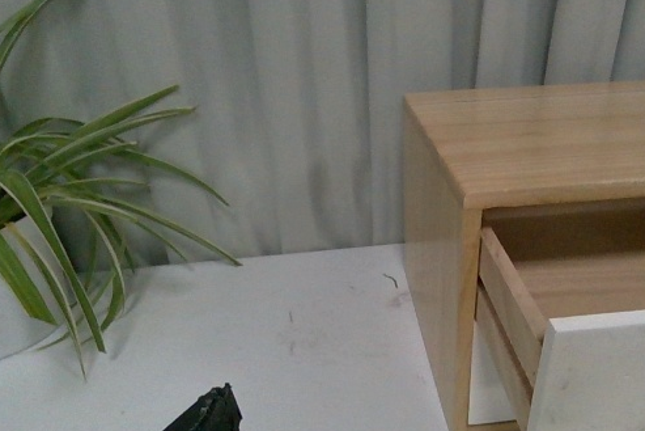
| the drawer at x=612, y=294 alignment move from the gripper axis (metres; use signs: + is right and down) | (0.14, 0.12) |
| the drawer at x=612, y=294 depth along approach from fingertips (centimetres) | 21 |
